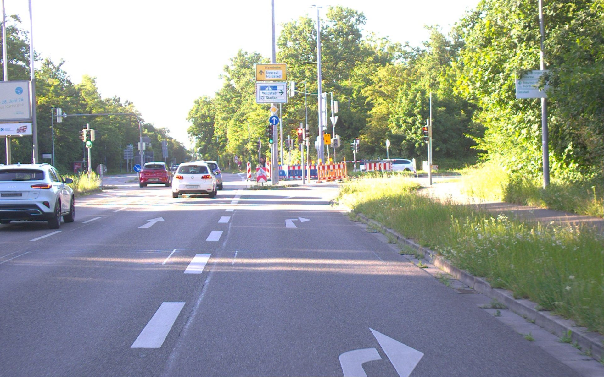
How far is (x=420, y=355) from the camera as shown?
879 centimetres

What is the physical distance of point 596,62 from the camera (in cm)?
2486

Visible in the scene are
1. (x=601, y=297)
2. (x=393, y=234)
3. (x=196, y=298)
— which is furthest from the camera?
(x=393, y=234)

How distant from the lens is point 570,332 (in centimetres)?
941

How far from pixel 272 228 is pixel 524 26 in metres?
10.9

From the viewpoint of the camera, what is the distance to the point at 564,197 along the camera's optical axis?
26.3 metres

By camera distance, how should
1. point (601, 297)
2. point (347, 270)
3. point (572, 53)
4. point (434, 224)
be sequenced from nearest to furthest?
point (601, 297)
point (347, 270)
point (434, 224)
point (572, 53)

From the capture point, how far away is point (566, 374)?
799 centimetres

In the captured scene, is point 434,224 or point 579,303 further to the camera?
point 434,224

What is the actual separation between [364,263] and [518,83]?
47.1ft

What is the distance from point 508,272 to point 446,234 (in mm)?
4837

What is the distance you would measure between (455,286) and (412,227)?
7362mm

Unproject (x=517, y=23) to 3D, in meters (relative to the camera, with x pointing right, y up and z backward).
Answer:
(6.09, 4.50, -30.15)

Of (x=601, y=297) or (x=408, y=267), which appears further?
(x=408, y=267)

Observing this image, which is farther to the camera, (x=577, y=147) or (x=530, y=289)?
(x=577, y=147)

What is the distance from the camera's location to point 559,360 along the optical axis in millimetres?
8666

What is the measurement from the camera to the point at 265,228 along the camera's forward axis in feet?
81.6

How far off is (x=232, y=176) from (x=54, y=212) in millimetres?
31281

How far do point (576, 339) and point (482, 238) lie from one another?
6.34 m

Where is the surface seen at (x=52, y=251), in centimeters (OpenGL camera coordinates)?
(-430, -115, -1872)

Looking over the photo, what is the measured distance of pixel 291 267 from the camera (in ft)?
52.2

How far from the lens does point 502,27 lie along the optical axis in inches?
1243

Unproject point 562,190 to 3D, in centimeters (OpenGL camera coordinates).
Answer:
(688, -16, -2821)
